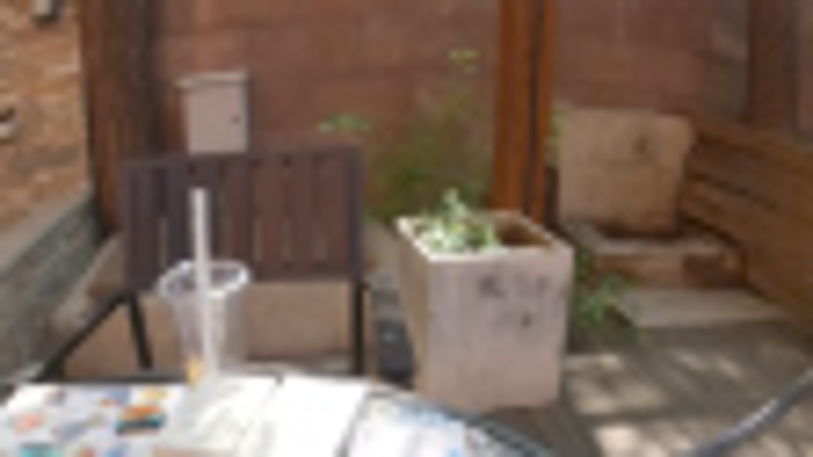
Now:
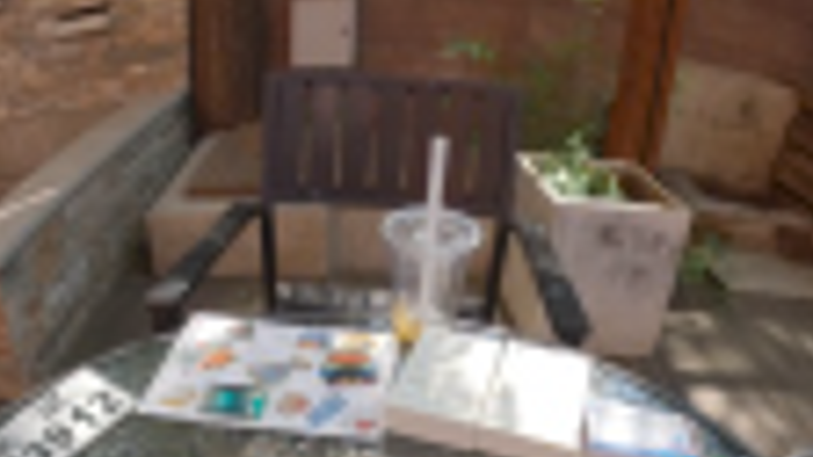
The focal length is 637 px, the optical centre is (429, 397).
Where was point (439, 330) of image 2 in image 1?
[218, 373]
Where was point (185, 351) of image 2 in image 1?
[8, 418]
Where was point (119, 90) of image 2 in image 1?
[27, 198]
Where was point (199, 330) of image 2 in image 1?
[22, 399]
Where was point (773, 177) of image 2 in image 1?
[677, 211]
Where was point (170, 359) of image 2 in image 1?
out of view
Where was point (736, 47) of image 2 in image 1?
[625, 86]
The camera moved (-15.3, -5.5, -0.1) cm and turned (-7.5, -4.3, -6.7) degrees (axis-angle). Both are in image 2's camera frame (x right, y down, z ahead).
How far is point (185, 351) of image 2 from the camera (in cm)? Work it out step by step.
In image 1: (8, 418)
Lens distortion: too large to triangulate
Estimated depth ≈ 56.7 cm
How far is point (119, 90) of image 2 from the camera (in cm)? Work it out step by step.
In image 1: (27, 198)
Lens distortion: too large to triangulate
Estimated depth ≈ 265.0 cm
